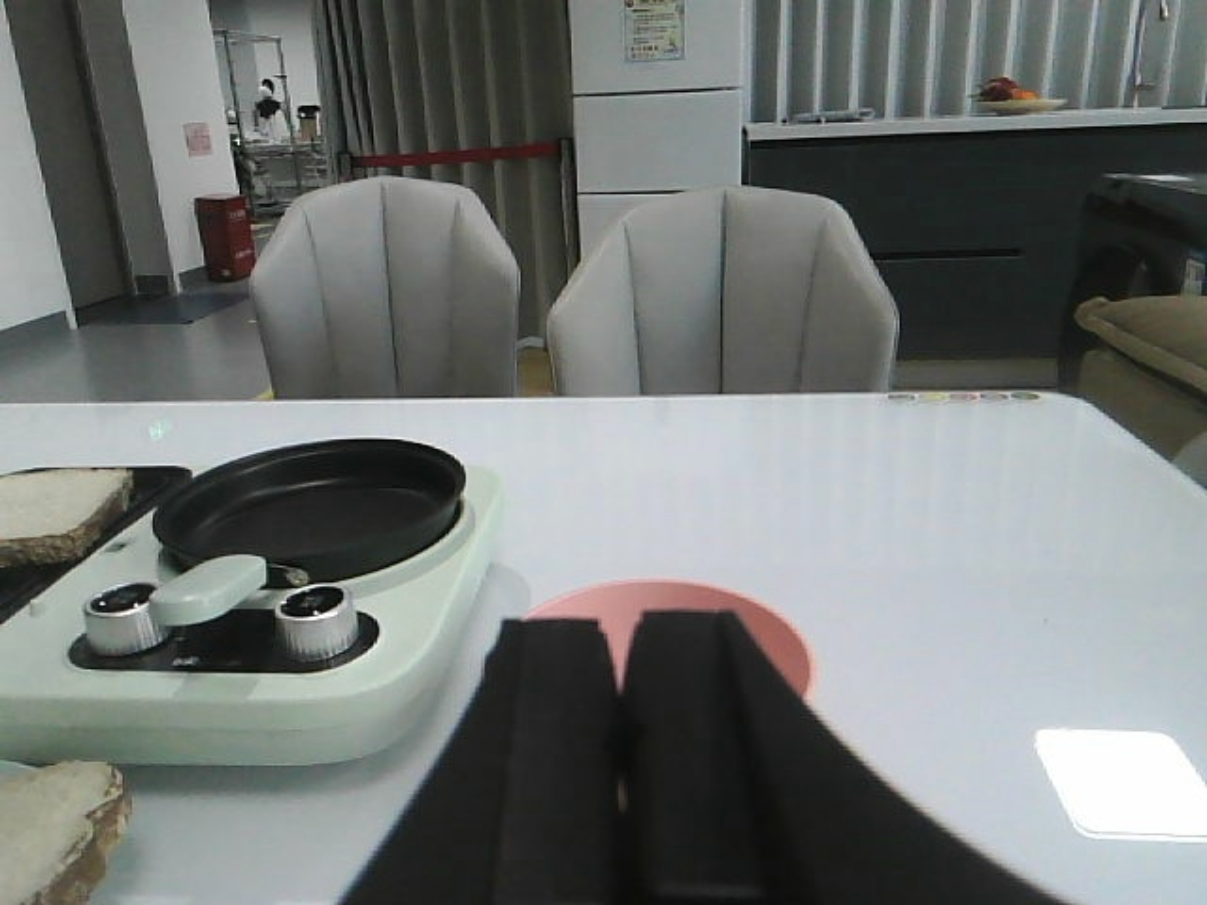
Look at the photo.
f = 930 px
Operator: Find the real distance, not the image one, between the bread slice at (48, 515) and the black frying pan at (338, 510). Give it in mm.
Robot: Taking depth into account, the bread slice at (48, 515) and the black frying pan at (338, 510) are 152mm apart.
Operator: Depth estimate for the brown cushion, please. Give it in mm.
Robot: Measured from the camera, the brown cushion is 1406mm away.
